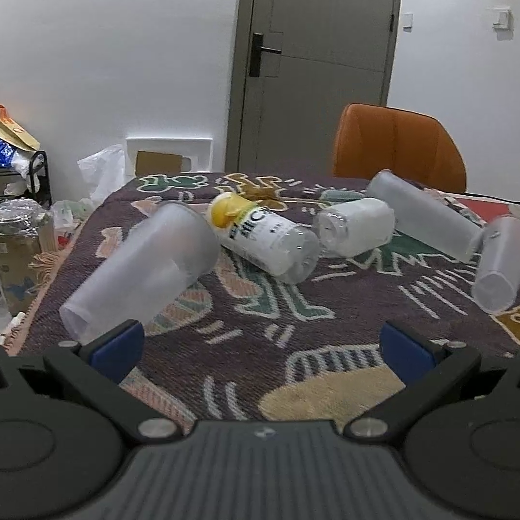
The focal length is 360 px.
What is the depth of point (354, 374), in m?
0.272
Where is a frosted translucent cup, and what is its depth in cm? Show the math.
Pixel: (144, 269)
Edge pixels: (115, 250), (164, 308)
Apparent size = √((164 − 115)² + (308 − 250)²) = 76 px
Actual size ≈ 6.5 cm
Depth = focal length × actual size / apparent size = 360 × 6.5 / 76 = 30.8 cm
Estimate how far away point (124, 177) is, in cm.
163.8
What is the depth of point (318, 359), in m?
0.284
